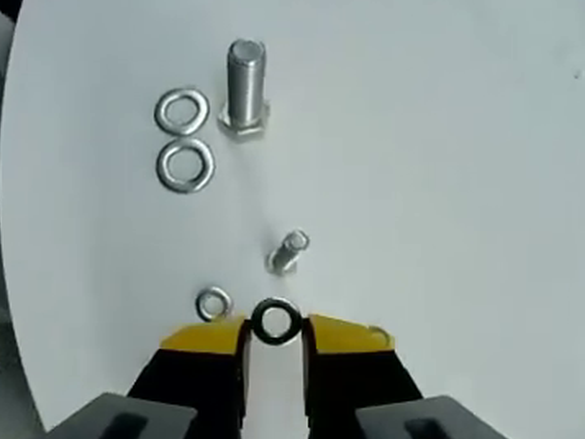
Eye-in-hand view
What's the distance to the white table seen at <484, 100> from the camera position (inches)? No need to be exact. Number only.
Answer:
10
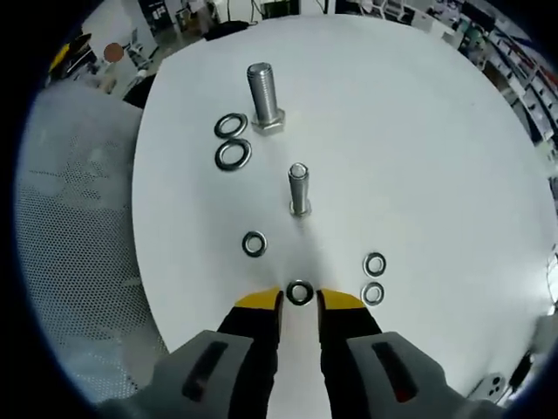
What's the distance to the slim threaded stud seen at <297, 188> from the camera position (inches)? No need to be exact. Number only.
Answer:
4
